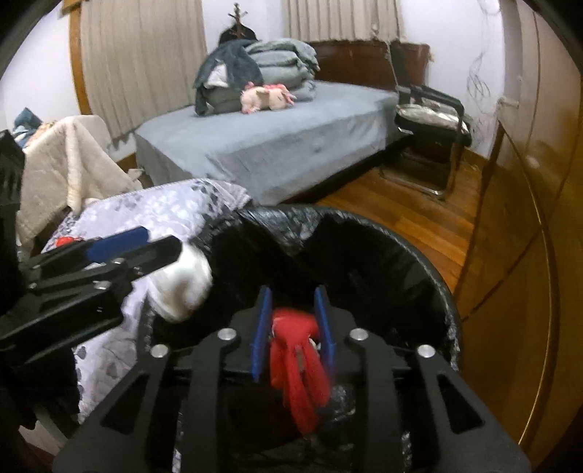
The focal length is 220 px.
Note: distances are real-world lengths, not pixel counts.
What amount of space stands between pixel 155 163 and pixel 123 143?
1423 mm

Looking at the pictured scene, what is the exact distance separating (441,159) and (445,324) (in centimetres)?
179.3

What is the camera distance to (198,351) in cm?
6.8

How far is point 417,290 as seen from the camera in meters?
0.226

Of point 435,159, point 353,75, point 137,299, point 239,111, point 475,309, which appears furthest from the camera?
point 353,75

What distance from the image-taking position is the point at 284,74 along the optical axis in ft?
3.560

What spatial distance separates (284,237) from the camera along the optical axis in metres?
0.291

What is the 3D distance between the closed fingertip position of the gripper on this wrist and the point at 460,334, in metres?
0.173

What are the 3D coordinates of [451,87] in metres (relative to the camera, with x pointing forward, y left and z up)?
(1.249, -1.401, 1.337)

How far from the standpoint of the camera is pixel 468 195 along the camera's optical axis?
1.193 m

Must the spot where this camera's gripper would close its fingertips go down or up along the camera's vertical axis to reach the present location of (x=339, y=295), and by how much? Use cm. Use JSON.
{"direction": "down", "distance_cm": 4.8}

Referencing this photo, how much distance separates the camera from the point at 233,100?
120.0cm

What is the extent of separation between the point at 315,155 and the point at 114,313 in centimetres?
101.1

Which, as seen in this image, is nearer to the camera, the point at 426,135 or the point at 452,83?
the point at 426,135

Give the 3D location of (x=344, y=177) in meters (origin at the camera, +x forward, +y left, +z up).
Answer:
(1.264, -0.305, 0.361)

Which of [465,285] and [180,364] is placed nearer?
[180,364]

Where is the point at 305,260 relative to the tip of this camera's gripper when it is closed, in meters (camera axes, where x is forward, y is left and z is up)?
(0.176, -0.016, 0.007)

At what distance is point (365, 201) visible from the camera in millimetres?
1180

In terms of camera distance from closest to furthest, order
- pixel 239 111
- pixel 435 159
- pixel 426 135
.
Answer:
pixel 426 135
pixel 239 111
pixel 435 159

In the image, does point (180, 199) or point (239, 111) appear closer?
point (180, 199)

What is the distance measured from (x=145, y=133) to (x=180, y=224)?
1522 mm

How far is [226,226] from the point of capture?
28.3cm

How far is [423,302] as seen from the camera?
0.704 ft

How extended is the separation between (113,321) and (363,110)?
1.392 meters

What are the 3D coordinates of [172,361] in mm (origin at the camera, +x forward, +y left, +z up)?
(65, 45, -46)

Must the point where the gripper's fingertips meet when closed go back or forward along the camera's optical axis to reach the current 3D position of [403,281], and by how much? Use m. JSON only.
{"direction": "forward", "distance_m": 0.116}

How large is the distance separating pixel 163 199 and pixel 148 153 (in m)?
1.164
